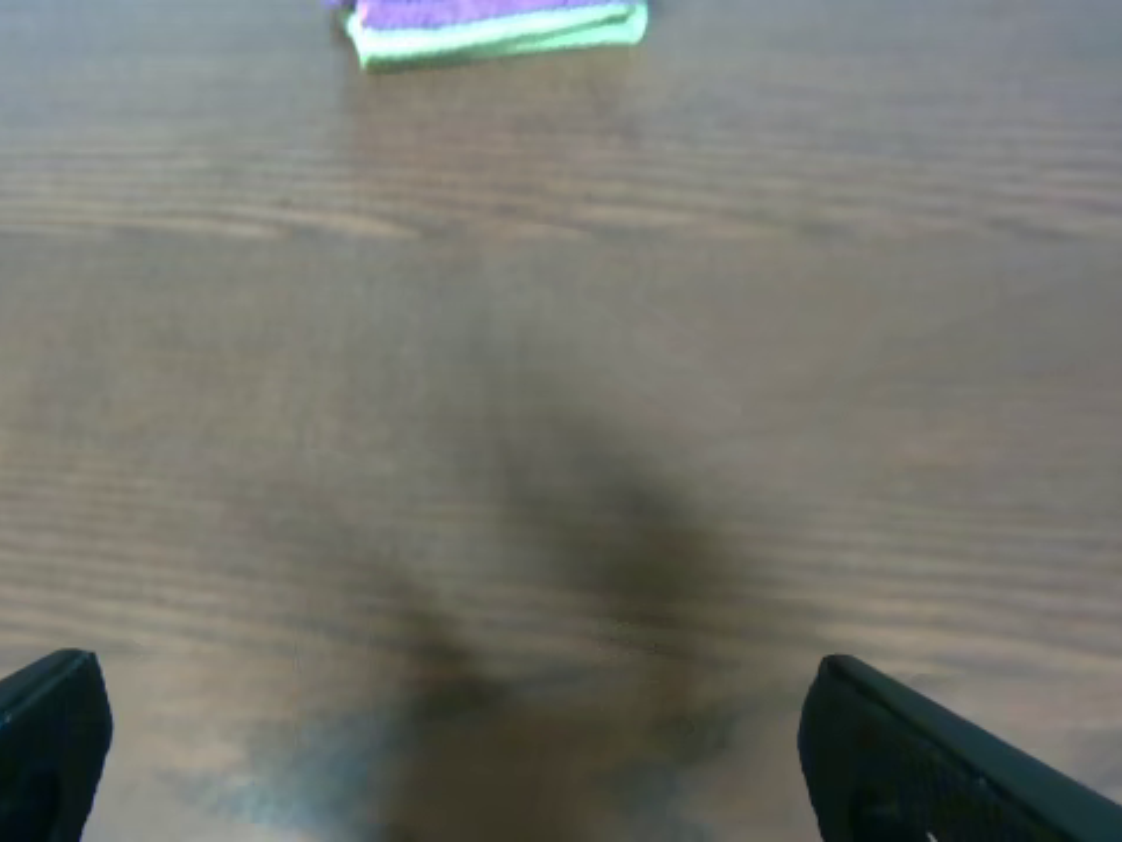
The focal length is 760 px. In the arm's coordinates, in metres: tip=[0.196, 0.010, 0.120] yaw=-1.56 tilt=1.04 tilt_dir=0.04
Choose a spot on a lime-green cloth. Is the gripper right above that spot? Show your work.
Lime-green cloth: pixel (480, 43)
Where the gripper would land: (463, 816)
Offset right in the picture ≈ 0.011 m
Offset up in the picture ≈ 0.349 m
Picture right, in the arm's axes = (cos(yaw), sin(yaw)) = (cos(-1.56), sin(-1.56)) = (0.011, -1.000)
Picture up, in the arm's axes = (-sin(yaw), cos(yaw)) = (1.000, 0.011)
Move = offset right × picture right + offset up × picture up = 0.011 × (0.011, -1.000) + 0.349 × (1.000, 0.011) = (0.349, -0.007) m
Goal = tip + move = (0.196, 0.010) + (0.349, -0.007) = (0.545, 0.003) m
Length of the move = √(0.349² + (-0.007)²) = 0.349 m
Lined up (within 0.02 m)? 0.349 ≥ 0.02, so no
